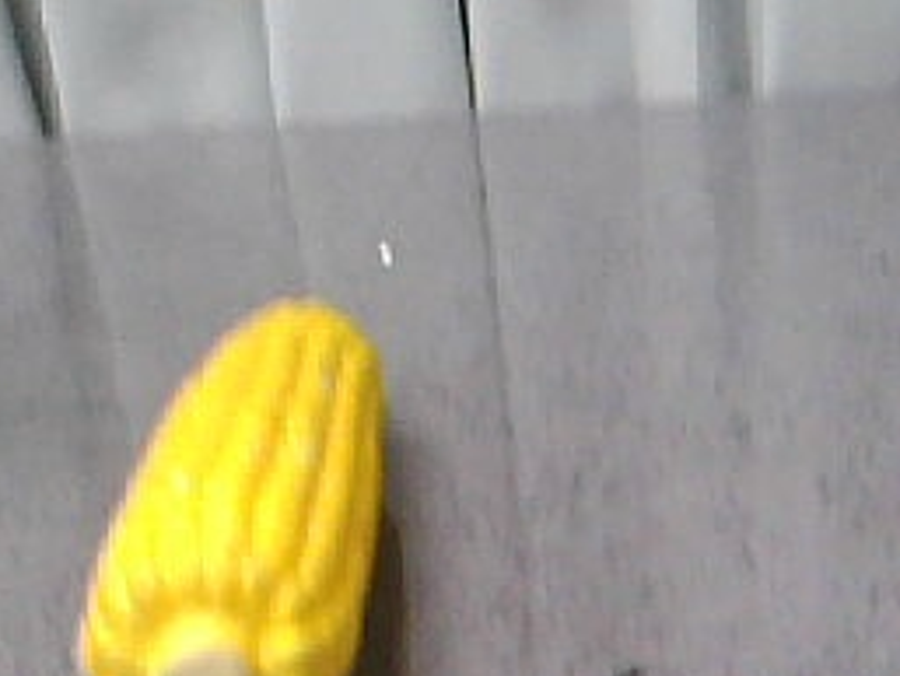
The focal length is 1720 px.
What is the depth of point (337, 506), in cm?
32.1
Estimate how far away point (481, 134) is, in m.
0.75
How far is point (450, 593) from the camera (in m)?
0.37
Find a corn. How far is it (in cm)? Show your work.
Location: (218, 635)
Endpoints: (122, 511), (371, 569)
Apparent size = sqrt((371 - 122)^2 + (569 - 511)^2) = 256 px
True size ≈ 4.6 cm
Depth = focal length * true size / apparent size = 1720 * 4.6 / 256 = 30.9 cm
